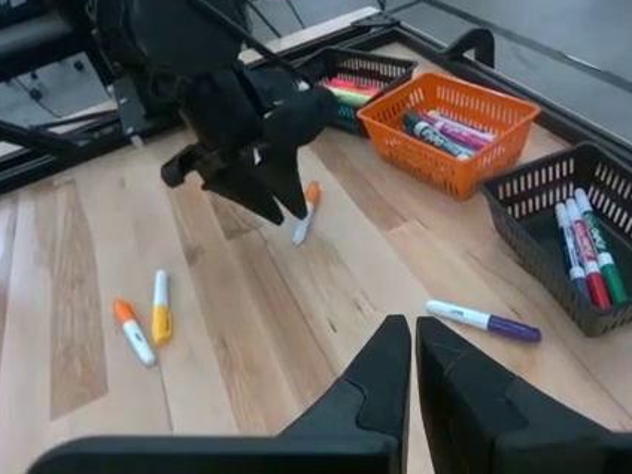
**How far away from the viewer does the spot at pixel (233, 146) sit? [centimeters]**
40.5 centimeters

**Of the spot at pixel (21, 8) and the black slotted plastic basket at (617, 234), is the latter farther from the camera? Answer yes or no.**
No

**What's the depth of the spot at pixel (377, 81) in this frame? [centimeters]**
62.0 centimeters

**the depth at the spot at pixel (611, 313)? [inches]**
11.2 inches

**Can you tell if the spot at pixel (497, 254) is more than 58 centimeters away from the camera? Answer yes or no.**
No

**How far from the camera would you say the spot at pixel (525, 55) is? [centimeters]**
236.4 centimeters

